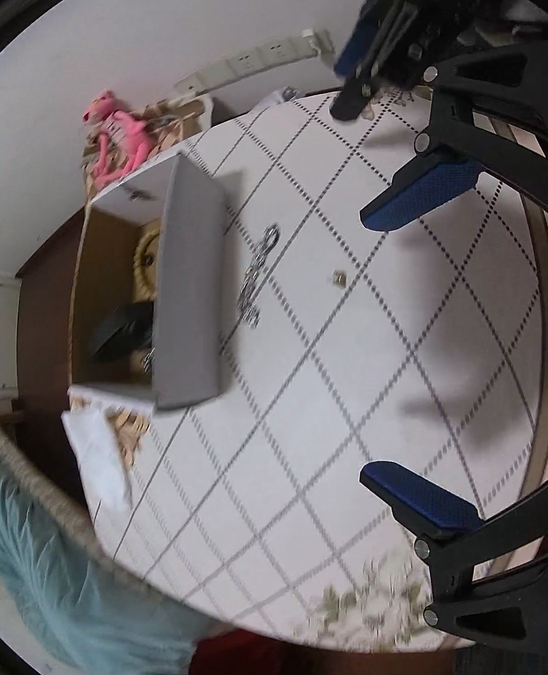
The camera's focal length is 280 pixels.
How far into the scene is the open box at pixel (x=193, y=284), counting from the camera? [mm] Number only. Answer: 186
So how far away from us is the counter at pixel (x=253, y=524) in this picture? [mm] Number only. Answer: 194
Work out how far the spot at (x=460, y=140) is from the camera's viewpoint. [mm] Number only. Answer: 47
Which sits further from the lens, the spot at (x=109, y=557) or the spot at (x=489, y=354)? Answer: spot at (x=109, y=557)
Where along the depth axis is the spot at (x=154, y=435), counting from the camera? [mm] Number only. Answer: 240
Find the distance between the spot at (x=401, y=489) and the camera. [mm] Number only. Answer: 79
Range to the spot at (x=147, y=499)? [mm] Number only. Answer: 243
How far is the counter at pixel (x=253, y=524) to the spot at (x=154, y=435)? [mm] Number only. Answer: 122
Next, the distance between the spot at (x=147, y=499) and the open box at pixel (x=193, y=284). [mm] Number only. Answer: 230
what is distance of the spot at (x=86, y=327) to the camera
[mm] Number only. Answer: 213
